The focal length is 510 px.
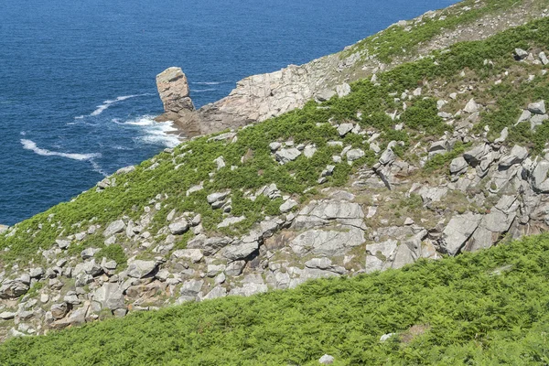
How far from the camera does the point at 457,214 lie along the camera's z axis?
2561 centimetres

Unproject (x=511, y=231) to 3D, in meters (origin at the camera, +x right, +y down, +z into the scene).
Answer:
(11.35, 2.34, 24.59)

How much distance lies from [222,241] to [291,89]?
40.6 metres

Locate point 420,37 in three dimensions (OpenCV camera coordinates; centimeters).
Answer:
(1442, -1442, 5084)

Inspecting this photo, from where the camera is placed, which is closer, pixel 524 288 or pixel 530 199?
pixel 524 288

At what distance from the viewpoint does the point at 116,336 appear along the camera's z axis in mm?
21781

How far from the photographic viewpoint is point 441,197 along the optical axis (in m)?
26.6

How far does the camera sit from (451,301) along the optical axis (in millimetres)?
17484

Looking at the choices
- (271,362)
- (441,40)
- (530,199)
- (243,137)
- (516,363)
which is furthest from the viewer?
(441,40)

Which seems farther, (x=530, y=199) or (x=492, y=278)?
(x=530, y=199)

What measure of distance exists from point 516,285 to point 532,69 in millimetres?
18530

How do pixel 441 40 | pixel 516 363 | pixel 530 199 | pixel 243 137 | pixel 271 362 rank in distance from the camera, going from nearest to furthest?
pixel 516 363 → pixel 271 362 → pixel 530 199 → pixel 243 137 → pixel 441 40

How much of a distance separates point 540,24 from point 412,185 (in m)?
15.5

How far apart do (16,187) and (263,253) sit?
157ft

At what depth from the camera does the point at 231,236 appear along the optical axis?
27.8 m

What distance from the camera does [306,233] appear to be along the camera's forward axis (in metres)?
26.8

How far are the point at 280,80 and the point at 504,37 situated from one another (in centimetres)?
3821

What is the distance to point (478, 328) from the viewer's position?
15766 millimetres

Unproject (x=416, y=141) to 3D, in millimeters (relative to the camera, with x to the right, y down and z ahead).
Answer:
(8284, -2424, 29969)

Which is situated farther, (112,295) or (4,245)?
(4,245)

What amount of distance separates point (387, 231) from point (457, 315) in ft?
30.4

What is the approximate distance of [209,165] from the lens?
108 ft

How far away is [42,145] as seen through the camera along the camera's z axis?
75.9 meters
